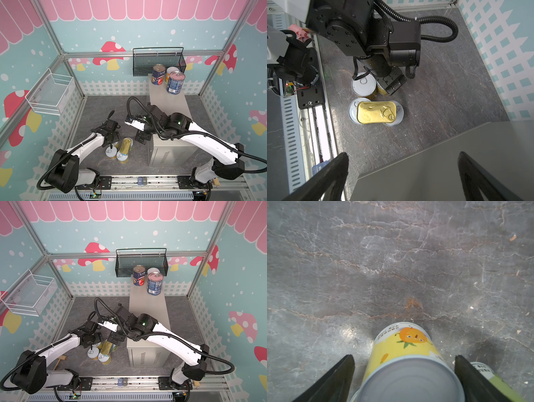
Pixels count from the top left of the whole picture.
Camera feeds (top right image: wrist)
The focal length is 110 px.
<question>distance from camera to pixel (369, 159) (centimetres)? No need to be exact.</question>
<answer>37</answer>
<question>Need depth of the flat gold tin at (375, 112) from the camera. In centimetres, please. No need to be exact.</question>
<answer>30</answer>
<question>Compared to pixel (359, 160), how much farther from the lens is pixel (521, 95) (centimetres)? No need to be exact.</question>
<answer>11</answer>
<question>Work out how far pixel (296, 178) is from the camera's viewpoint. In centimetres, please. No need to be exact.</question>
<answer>33</answer>
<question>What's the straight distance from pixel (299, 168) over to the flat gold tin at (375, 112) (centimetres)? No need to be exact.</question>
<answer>28</answer>
